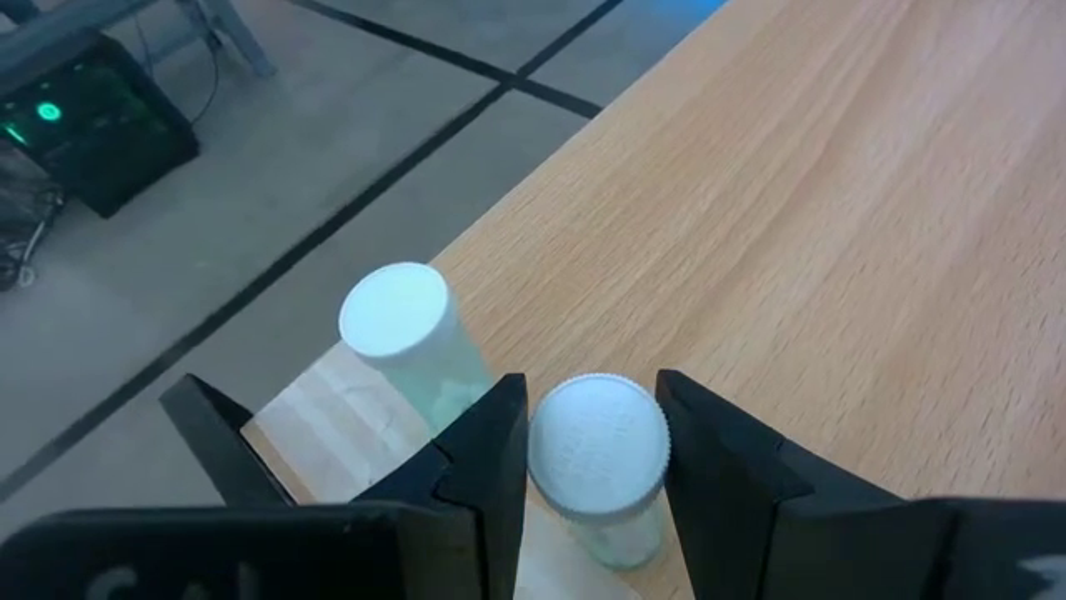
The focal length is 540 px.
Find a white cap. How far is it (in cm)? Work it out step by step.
Pixel: (597, 425)
Edges: (598, 374), (598, 522)
Apparent size = 522 - 374 = 148 px
True size ≈ 2.5 cm
Distance from the camera = focal length · true size / apparent size = 540 · 2.5 / 148 = 9.1 cm
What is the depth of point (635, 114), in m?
0.232
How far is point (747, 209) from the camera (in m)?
0.191
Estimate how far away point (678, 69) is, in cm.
24.3
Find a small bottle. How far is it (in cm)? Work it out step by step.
Pixel: (402, 325)
Edges: (382, 374), (455, 305)
Apparent size = √((455 - 382)² + (374 - 305)²) = 100 px
True size ≈ 2.2 cm
Distance from the camera = focal length · true size / apparent size = 540 · 2.2 / 100 = 11.9 cm
